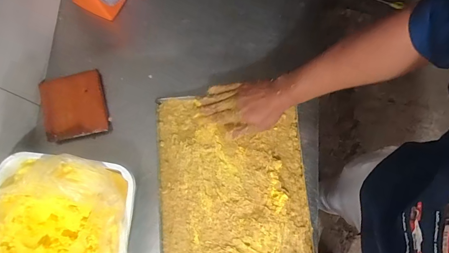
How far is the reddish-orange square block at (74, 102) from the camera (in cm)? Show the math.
Edges: (41, 113), (106, 100)
Physical span ≈ 14.2 cm
Span in the image = sqrt((106 - 41)^2 + (113 - 100)^2) = 66 px
Focal length ≈ 300 px
Distance from the camera = focal length * physical span / span in the image = 300 * 14.2 / 66 = 64.5 cm
